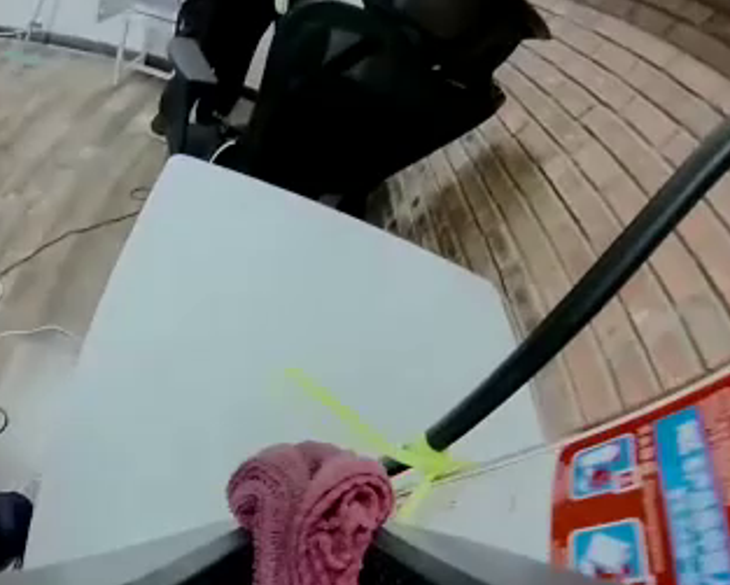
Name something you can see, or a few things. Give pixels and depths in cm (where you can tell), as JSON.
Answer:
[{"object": "yellow tag", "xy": [392, 453]}, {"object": "cloth", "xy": [304, 574], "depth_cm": 7.3}]

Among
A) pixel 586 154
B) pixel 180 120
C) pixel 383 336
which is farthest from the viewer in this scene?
pixel 180 120

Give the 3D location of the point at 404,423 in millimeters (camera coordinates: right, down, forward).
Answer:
(44, 137, 359)

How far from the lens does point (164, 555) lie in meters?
0.059

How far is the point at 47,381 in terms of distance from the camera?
717 mm

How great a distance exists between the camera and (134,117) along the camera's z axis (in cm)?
155.0

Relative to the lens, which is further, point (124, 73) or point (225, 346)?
point (124, 73)

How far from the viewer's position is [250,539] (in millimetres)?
78

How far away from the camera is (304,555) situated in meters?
0.075

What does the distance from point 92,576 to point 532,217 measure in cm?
75.6

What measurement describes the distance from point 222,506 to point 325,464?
0.616 ft

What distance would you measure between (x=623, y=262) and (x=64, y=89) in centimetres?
239.1

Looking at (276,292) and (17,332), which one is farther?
(17,332)

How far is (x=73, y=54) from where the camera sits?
1.621m

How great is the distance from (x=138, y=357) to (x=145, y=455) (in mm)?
81

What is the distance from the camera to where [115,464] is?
0.620 feet

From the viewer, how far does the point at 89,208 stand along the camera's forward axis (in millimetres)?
1113

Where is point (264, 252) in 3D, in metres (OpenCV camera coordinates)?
(-0.113, -0.047, 0.394)
